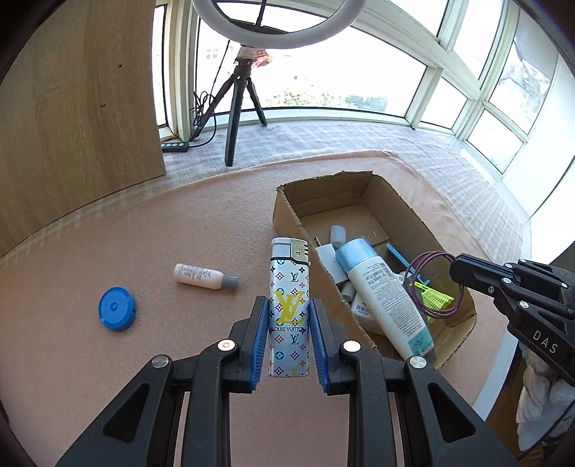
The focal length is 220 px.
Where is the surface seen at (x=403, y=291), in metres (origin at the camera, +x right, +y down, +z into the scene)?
(0.115, 0.047, 0.197)

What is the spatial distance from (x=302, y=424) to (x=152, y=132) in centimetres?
43.0

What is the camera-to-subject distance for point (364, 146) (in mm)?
511

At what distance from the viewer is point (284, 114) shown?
1.658 ft

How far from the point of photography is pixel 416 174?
471mm

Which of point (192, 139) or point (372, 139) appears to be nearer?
point (192, 139)

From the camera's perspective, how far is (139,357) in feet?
0.549

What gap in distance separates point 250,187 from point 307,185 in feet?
0.345

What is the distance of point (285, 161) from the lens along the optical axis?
15.16 inches

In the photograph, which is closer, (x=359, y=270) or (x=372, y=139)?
(x=359, y=270)

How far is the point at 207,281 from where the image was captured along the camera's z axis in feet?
0.713

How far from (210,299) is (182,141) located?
35.2 cm

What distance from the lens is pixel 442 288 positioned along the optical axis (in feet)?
0.809

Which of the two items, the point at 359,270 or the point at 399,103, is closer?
the point at 359,270

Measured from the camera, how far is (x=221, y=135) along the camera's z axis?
0.421m

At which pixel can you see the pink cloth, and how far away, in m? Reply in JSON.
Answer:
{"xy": [161, 323], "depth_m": 0.195}

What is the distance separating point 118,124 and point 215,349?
34.9cm

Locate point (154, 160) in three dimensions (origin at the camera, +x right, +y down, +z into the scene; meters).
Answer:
(-0.222, -0.140, 0.297)
